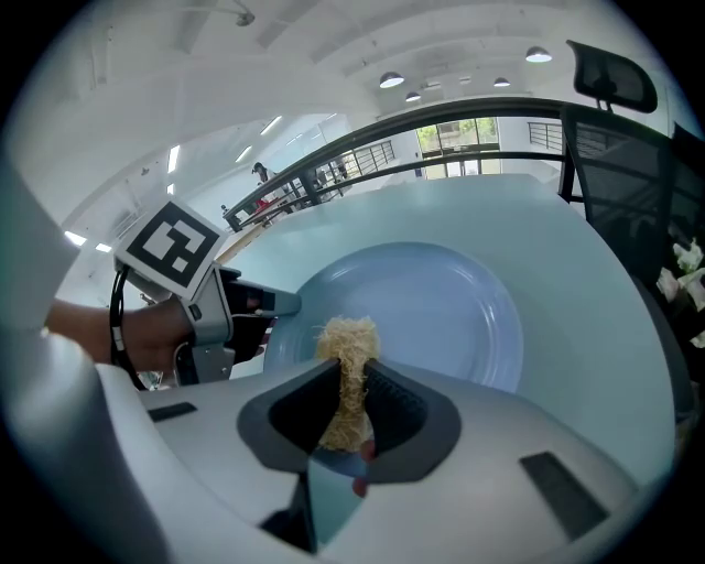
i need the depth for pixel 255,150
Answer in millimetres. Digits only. 4389
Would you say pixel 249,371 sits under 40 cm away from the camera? Yep
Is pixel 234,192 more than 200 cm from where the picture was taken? Yep
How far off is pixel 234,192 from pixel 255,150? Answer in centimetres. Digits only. 162.9
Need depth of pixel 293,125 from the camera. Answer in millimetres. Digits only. 3832
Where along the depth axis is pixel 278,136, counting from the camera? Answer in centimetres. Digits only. 410.5
